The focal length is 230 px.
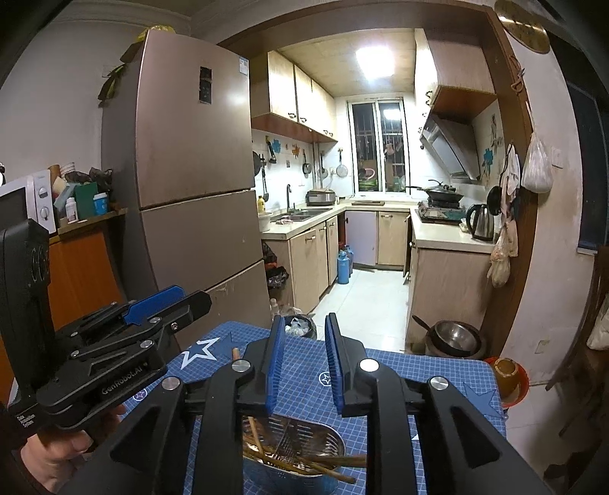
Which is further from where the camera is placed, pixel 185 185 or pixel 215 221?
pixel 215 221

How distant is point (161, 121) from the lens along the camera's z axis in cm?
56.8

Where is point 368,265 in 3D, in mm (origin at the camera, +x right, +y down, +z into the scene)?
(827, 77, 2932)

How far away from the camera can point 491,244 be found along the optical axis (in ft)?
3.300

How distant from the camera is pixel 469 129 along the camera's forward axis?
1285 mm

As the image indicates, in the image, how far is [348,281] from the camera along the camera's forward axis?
2.593 metres

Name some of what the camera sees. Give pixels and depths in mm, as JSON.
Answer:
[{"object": "fridge", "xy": [190, 183], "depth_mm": 729}, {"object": "steel wok", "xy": [453, 337], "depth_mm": 1114}]

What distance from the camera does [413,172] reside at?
8.906 ft

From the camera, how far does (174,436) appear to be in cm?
4.9

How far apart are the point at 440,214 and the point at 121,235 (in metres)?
1.973

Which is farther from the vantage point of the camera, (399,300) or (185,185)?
(399,300)

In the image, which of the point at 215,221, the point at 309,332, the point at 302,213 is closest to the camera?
the point at 215,221

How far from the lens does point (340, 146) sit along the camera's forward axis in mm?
2912

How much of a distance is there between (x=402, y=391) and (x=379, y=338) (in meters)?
1.735

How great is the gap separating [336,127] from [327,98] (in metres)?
0.449

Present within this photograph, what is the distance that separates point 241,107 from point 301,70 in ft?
4.978

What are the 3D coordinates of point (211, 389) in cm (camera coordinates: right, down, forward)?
(-3.2, 4.5, 6.8)

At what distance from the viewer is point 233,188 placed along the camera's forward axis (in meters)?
0.920
